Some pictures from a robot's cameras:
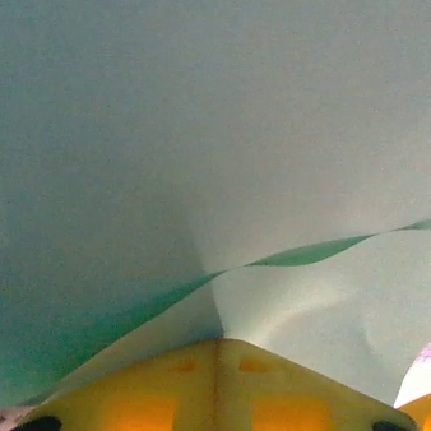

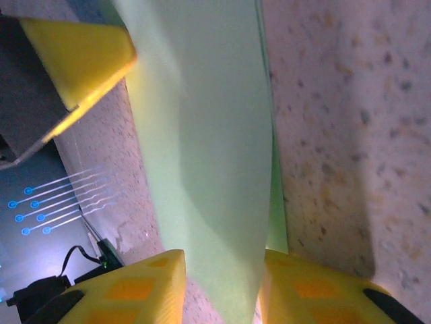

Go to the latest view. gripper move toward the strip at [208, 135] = left: 4 mm, up: 38 mm, forward: 26 mm
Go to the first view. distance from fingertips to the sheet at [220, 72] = 58 mm
